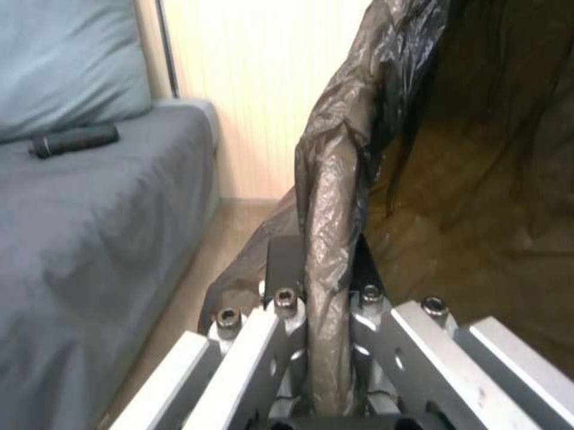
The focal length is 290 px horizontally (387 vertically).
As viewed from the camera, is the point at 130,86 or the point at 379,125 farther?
the point at 130,86

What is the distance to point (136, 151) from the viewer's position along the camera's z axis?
2.095ft

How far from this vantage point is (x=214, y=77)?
2.999ft

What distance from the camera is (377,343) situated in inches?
3.74

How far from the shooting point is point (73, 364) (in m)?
0.393

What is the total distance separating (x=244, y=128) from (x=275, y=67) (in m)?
0.183

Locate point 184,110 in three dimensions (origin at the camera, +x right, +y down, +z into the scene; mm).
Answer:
(-289, -237, 846)

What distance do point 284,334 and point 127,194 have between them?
1.759 ft

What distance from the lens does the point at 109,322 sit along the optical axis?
463mm

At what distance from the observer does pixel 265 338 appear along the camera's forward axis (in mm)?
83

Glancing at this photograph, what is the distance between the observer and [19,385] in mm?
341

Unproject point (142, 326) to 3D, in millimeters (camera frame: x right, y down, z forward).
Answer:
(-271, 154, 560)

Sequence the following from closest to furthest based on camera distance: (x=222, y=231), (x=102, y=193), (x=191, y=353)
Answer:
(x=191, y=353) < (x=102, y=193) < (x=222, y=231)

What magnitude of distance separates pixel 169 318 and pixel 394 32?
71.2 cm

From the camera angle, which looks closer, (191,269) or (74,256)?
(74,256)

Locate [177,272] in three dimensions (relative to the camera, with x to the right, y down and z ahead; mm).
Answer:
(-255, 94, 702)

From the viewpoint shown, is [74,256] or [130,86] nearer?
[74,256]

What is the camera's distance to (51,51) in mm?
722

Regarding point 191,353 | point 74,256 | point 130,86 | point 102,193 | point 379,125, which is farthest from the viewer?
point 130,86

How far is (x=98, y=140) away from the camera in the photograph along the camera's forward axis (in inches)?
26.50

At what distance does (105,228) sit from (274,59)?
1.970ft

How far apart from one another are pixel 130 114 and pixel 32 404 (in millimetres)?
602

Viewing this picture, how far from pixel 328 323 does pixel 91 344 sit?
0.454 meters
